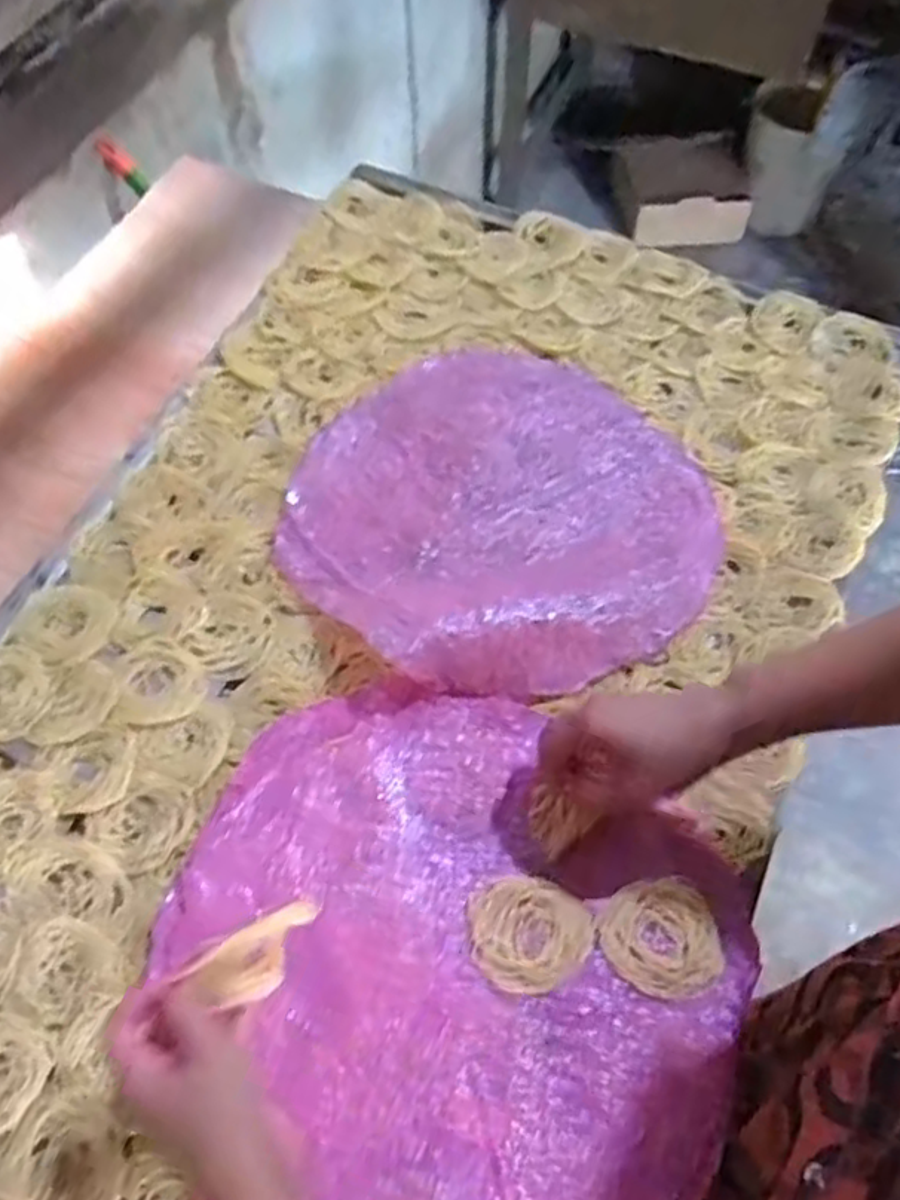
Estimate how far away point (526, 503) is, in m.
0.711
